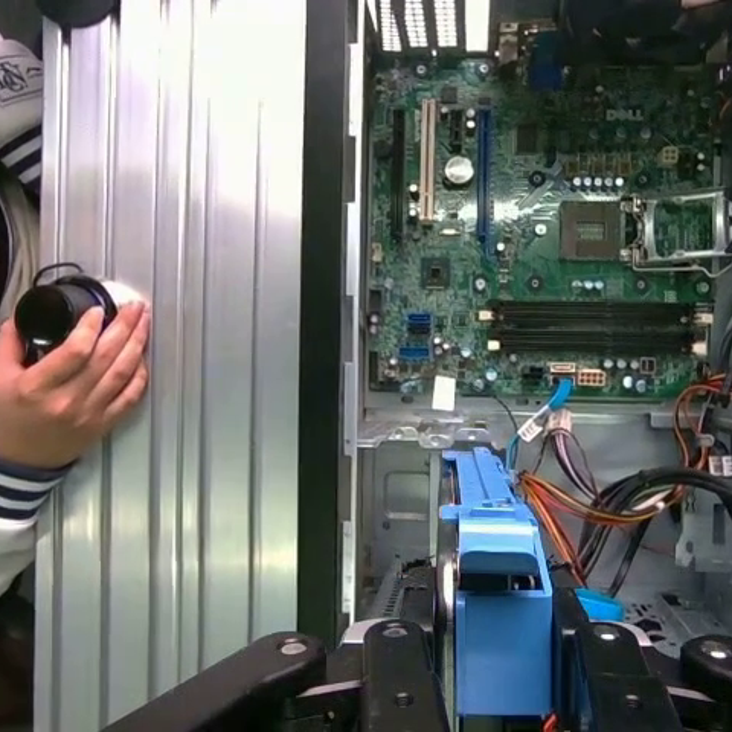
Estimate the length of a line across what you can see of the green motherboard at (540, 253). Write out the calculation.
Actual size ~ 23.3 cm
Opposite edges: (535, 395), (547, 64)
Size in pixels = sqrt((547 - 535)**2 + (395 - 64)**2) = 331 px
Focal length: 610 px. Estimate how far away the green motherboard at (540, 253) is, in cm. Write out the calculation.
Distance = focal length * actual size / size in pixels = 610 * 23.3 / 331 = 42.9 cm
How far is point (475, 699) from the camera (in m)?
0.128
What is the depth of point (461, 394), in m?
0.434
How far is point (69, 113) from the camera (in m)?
0.466
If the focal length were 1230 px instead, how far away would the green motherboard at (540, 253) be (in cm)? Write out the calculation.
Distance = focal length * actual size / size in pixels = 1230 * 23.3 / 331 = 86.6 cm
